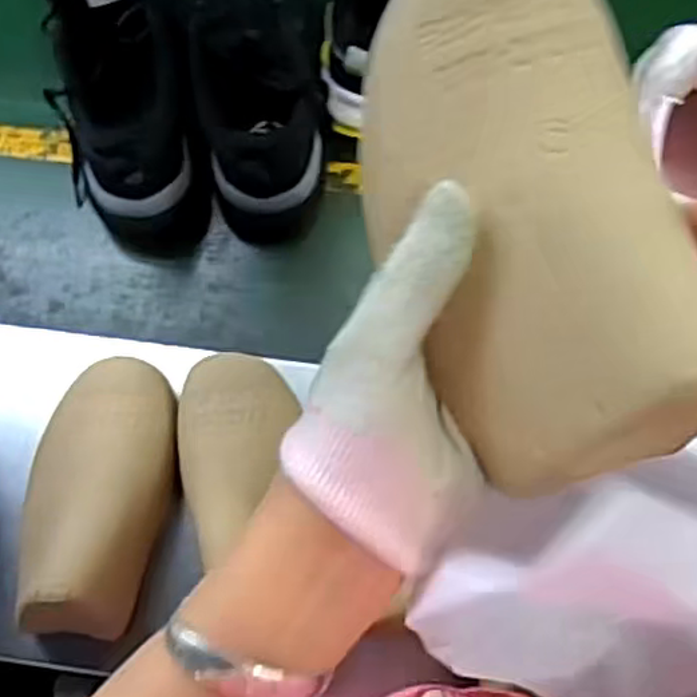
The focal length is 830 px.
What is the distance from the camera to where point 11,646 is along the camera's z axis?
0.568 m

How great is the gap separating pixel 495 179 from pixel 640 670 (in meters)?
0.262

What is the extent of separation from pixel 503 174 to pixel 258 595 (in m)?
0.160

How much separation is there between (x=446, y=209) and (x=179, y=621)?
0.535ft

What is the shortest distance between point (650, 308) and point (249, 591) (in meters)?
0.156

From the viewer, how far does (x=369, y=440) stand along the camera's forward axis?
0.845ft

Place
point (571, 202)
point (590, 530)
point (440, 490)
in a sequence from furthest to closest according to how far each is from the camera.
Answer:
point (440, 490) > point (571, 202) > point (590, 530)

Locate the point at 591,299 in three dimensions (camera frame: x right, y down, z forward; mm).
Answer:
(70, -14, 240)

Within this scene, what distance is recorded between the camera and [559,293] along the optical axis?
24.8 centimetres

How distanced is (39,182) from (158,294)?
0.497 feet

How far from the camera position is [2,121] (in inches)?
28.74

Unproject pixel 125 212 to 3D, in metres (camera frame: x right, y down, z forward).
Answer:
(-0.171, -0.104, 0.626)

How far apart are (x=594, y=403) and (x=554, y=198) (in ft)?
0.210

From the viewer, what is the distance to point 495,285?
0.263 metres

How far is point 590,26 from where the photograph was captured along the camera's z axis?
273 mm

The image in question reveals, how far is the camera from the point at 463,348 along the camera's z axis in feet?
0.897

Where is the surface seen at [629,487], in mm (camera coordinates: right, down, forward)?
(73, 36, 218)

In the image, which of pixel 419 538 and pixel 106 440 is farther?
pixel 106 440

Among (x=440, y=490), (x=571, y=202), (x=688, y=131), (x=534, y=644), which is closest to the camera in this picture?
(x=571, y=202)

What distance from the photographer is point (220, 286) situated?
670 mm

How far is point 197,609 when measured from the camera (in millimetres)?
280

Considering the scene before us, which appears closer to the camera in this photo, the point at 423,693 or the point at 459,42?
the point at 459,42

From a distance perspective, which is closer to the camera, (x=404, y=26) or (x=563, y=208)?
(x=563, y=208)
